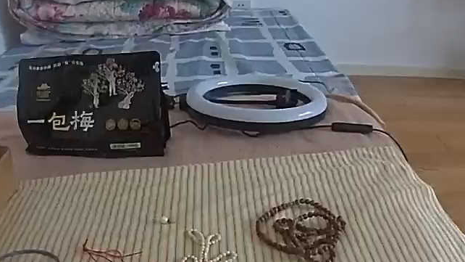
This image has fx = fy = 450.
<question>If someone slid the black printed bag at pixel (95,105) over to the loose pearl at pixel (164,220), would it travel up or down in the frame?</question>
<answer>down</answer>
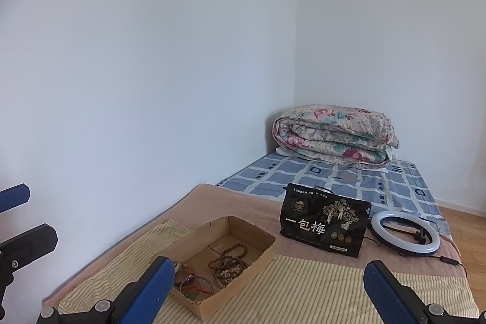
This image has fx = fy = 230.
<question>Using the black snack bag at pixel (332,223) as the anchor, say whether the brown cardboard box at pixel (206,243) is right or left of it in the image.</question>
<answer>left</answer>
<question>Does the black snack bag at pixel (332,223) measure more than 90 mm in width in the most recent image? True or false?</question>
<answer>true</answer>
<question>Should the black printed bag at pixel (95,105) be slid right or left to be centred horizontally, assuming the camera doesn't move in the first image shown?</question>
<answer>right</answer>
